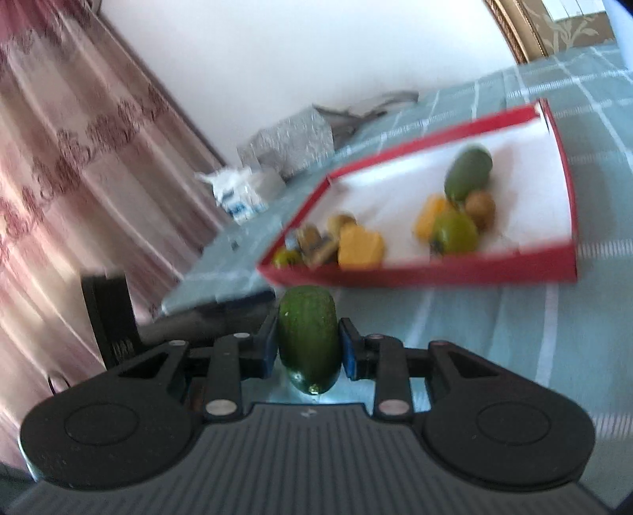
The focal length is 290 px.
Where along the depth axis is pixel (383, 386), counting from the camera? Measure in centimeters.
6.6 cm.
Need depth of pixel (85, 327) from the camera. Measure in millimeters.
883 mm.
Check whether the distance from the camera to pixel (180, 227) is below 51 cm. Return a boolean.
False
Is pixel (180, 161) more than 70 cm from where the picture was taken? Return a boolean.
True
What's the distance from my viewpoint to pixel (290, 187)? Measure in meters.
0.650 m.
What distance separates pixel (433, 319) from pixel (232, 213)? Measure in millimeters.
612 mm.
